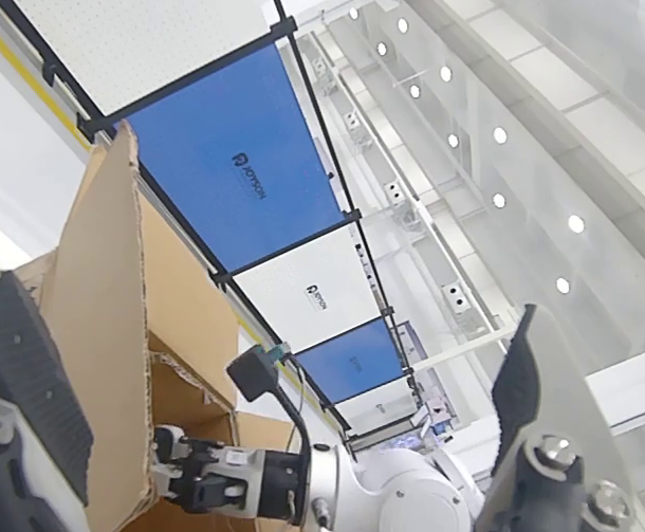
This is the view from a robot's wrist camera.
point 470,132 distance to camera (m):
10.7
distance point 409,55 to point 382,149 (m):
2.3
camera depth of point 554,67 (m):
9.2
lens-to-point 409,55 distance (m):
11.4
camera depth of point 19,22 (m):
2.0
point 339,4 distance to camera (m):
10.5
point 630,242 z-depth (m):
8.1
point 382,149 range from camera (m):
10.8
